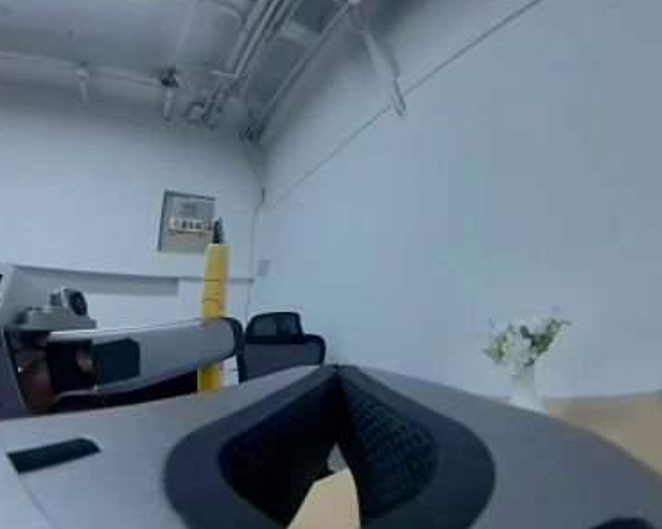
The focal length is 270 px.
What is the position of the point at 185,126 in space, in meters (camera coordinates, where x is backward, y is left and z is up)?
(-2.365, 1.499, 1.376)

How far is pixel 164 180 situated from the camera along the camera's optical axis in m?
2.195

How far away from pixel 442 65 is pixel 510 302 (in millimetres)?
1083

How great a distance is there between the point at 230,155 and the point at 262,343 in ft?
6.674

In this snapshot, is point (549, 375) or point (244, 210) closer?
point (549, 375)

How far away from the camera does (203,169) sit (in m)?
2.418

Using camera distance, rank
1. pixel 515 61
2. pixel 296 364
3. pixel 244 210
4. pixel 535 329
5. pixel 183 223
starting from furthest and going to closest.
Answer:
pixel 244 210, pixel 183 223, pixel 296 364, pixel 515 61, pixel 535 329

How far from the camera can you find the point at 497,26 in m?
0.757

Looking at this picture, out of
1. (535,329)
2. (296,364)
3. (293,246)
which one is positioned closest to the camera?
(535,329)

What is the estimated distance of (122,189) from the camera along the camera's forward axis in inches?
77.87

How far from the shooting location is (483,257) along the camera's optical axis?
90.4 cm

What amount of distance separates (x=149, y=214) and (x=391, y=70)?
7.200ft

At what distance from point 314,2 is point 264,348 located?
254.6 cm

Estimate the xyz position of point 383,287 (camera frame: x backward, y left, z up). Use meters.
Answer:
(-1.315, -0.255, -0.117)

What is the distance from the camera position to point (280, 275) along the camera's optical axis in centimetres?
225.0

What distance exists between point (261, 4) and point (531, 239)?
7.060ft

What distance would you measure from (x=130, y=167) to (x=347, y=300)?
222.4 cm

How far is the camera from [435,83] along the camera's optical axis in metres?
1.043

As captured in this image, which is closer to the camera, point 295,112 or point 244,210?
point 295,112

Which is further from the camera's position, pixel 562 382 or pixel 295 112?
pixel 295 112

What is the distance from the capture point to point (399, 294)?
4.048 ft

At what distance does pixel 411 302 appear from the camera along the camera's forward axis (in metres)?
1.172

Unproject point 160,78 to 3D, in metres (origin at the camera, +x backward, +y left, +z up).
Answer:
(-1.594, 1.327, 1.389)
